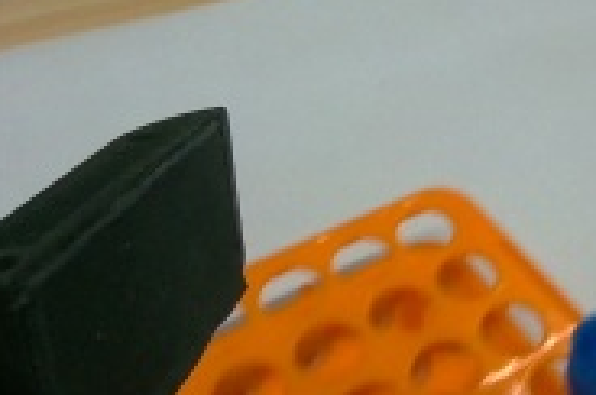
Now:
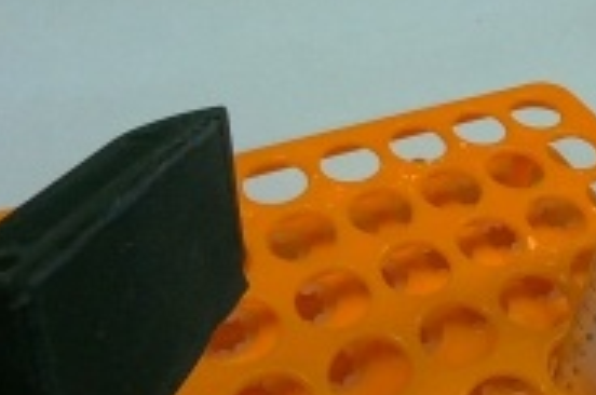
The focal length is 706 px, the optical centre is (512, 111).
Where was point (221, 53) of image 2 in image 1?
hidden
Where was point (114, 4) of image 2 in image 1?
out of view
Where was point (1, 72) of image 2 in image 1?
out of view
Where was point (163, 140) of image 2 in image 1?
on the gripper
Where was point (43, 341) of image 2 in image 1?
on the gripper
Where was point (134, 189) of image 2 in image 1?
on the gripper
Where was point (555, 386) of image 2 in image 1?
out of view
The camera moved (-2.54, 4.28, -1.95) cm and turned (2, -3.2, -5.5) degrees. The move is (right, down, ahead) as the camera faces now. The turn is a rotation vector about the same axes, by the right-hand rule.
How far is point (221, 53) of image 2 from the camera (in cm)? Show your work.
Same point in image 1: hidden, so can't triangulate
Depth ~ 32.7 cm
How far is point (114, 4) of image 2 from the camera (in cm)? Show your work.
Same point in image 1: out of view, so can't triangulate
Depth ~ 34.6 cm
